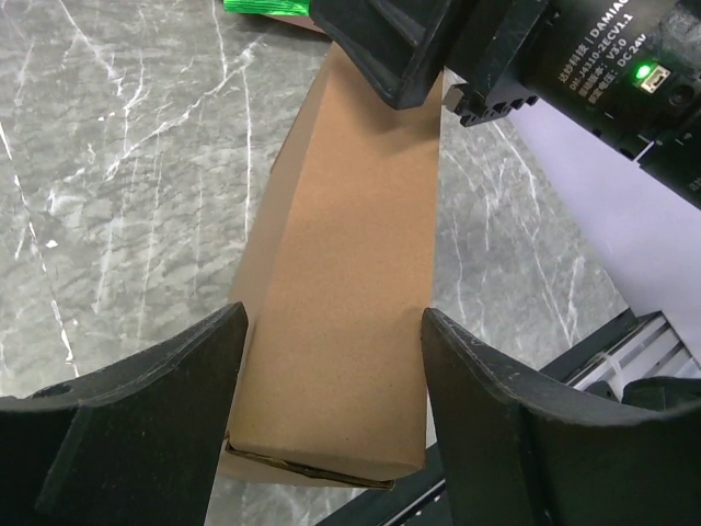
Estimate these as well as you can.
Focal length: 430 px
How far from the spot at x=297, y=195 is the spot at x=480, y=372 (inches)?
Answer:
About 4.0 in.
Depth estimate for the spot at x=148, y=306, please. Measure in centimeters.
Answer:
About 31.2 cm.
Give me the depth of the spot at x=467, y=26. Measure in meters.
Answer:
About 0.160 m.
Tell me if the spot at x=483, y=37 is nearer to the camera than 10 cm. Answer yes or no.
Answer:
No.
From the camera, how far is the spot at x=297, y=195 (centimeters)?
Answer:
About 16.4 cm.
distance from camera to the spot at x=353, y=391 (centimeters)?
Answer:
About 13.6 cm.
